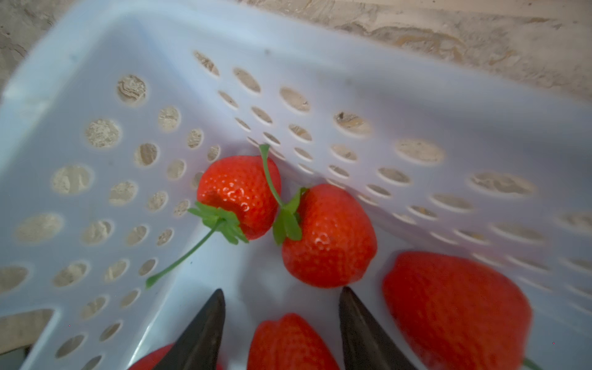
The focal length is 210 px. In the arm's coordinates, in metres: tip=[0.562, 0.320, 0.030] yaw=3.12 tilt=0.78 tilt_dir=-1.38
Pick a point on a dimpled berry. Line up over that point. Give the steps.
Dimpled berry: at (288, 343)
Where the gripper would land: (287, 298)
Error right in the picture ≈ 0.003 m
Error up in the picture ≈ -0.012 m
Picture right, in the arm's axes = (cos(yaw), sin(yaw)) = (cos(3.12), sin(3.12)) = (-1.000, 0.022)
Picture up, in the arm's axes = (-sin(yaw), cos(yaw)) = (-0.022, -1.000)
Move = error right × picture right + error up × picture up = 0.003 × (-1.000, 0.022) + (-0.012) × (-0.022, -1.000) = (-0.003, 0.012) m
Target = tip + move = (0.562, 0.320) + (-0.003, 0.012) = (0.559, 0.332) m
Distance to move = √((-0.003)² + 0.012²) = 0.012 m
Lined up before the move (within 0.02 m)? 0.012 < 0.02, so yes
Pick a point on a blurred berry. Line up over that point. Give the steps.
Blurred berry: at (454, 304)
Where the gripper would land: (287, 298)
Error right in the picture ≈ 0.059 m
Error up in the picture ≈ 0.005 m (measured in the arm's xy plane; from this camera angle, the point appears below the landing spot)
Picture right, in the arm's axes = (cos(yaw), sin(yaw)) = (cos(3.12), sin(3.12)) = (-1.000, 0.022)
Picture up, in the arm's axes = (-sin(yaw), cos(yaw)) = (-0.022, -1.000)
Move = error right × picture right + error up × picture up = 0.059 × (-1.000, 0.022) + 0.005 × (-0.022, -1.000) = (-0.059, -0.004) m
Target = tip + move = (0.562, 0.320) + (-0.059, -0.004) = (0.503, 0.316) m
Distance to move = √((-0.059)² + (-0.004)²) = 0.059 m
Lined up before the move (within 0.02 m)? 0.059 ≥ 0.02, so no
